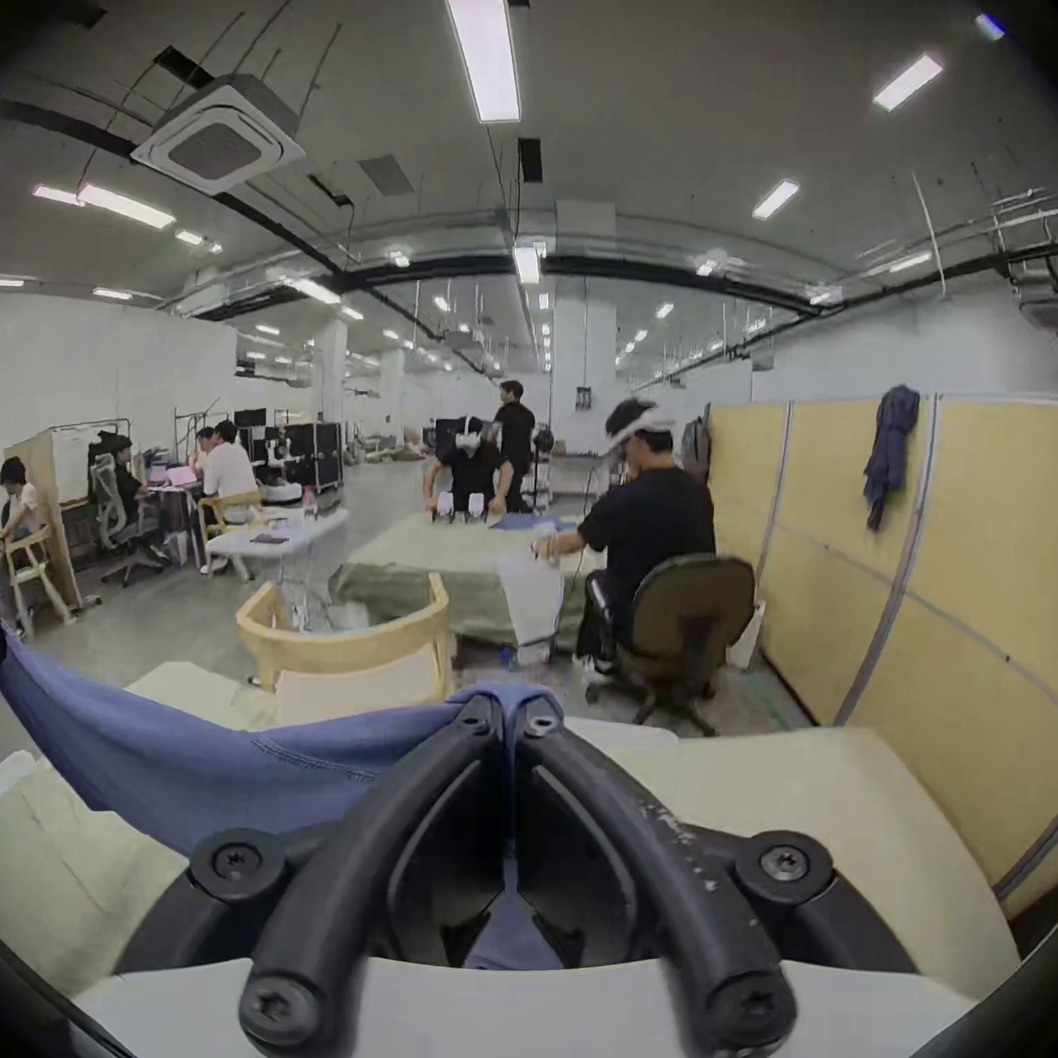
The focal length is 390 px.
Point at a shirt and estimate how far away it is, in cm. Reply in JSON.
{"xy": [651, 519], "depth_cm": 111.4}
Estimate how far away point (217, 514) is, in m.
2.394
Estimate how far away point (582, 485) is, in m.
6.095
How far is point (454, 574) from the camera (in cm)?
169.8
